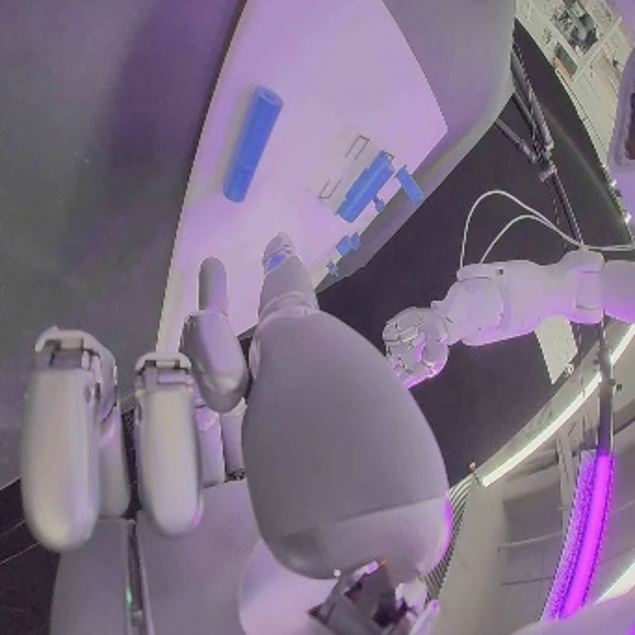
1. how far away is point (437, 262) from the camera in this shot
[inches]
About 30.3 in.
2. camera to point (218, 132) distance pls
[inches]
About 3.9 in.
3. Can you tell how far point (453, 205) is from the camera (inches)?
About 27.9 in.
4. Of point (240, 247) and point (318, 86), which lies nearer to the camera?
Point (318, 86).
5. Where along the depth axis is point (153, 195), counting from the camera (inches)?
About 4.0 in.
